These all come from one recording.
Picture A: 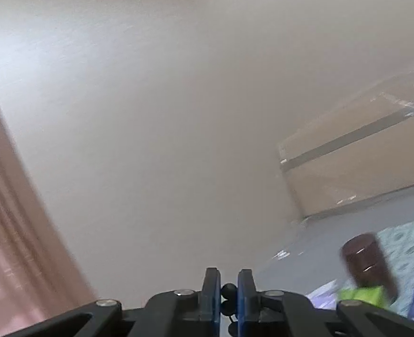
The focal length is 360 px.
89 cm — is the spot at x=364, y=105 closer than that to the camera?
No
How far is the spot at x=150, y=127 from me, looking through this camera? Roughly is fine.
Estimated at 163 cm.
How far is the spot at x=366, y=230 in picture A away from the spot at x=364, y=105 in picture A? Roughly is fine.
Just about 58 cm.
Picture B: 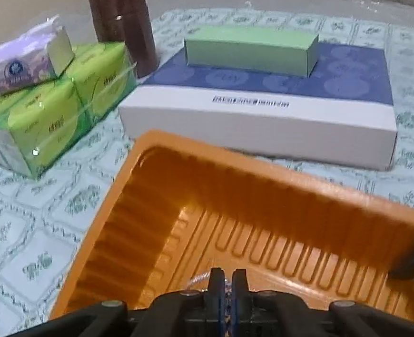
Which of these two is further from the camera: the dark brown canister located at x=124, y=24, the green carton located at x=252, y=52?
The dark brown canister lies farther out.
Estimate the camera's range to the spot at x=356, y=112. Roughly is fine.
The camera is 37 cm from the spot at x=356, y=112.
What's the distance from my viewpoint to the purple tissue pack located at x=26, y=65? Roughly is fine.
48 cm or so.
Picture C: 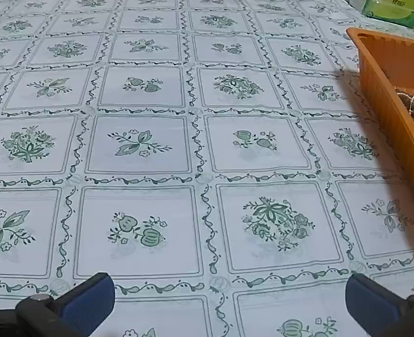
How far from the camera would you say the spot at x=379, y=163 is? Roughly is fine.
Around 30 cm.
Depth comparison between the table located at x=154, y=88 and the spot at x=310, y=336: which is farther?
It's the table located at x=154, y=88.
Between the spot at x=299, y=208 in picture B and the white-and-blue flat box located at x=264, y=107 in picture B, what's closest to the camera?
The spot at x=299, y=208 in picture B.
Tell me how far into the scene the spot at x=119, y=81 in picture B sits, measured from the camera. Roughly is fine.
Roughly 57 cm.
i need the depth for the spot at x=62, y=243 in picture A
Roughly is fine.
The camera is 127 cm from the spot at x=62, y=243 in picture A.
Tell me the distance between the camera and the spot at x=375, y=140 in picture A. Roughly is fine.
151 cm, roughly.
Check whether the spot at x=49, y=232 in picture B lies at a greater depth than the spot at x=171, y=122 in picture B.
No
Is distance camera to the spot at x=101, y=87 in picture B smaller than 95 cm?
Yes
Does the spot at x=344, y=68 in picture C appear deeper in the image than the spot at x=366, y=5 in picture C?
No
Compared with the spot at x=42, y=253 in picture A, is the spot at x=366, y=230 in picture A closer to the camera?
Yes
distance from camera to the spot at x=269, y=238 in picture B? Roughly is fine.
The camera is 26 cm from the spot at x=269, y=238 in picture B.
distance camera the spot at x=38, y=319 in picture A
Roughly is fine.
About 171 cm.
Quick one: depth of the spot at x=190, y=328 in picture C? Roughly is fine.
19 cm.
